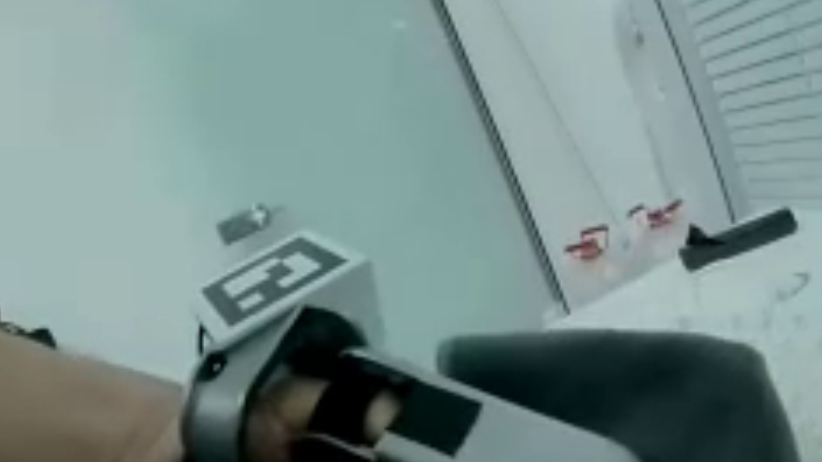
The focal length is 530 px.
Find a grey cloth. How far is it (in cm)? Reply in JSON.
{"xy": [697, 411], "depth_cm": 13.7}
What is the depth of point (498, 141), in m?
1.592
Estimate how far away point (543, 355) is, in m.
0.158
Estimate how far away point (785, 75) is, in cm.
50.2
